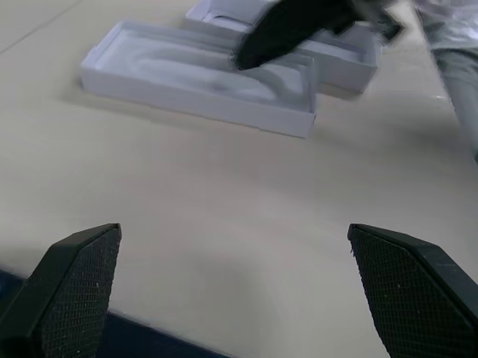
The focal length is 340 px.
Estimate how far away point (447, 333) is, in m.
0.061
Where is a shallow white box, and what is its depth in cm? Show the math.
Location: (162, 67)
Endpoints: (91, 51), (314, 99)
Size in the image = √((314 - 91)² + (99 - 51)²) = 228 px
Actual size ≈ 16.7 cm
Distance = focal length · actual size / size in the image = 340 · 16.7 / 228 = 24.9 cm
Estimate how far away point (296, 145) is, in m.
0.223
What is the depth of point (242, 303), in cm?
14.4
